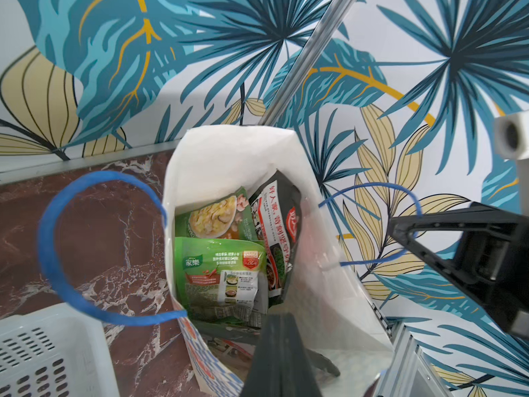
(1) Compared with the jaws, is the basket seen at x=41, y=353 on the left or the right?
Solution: left
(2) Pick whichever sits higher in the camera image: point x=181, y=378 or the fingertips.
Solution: the fingertips
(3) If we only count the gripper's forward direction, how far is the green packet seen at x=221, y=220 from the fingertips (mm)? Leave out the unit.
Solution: 289
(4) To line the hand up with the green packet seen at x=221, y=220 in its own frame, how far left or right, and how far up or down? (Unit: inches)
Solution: left by 4, down by 6
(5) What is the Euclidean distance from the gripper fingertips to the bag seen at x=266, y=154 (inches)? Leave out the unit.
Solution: 12
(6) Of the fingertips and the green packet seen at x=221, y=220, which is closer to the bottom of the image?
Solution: the fingertips
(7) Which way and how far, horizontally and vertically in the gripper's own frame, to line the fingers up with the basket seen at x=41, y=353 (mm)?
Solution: left by 303, down by 213
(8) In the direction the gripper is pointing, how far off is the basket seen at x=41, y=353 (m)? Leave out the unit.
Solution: 0.11
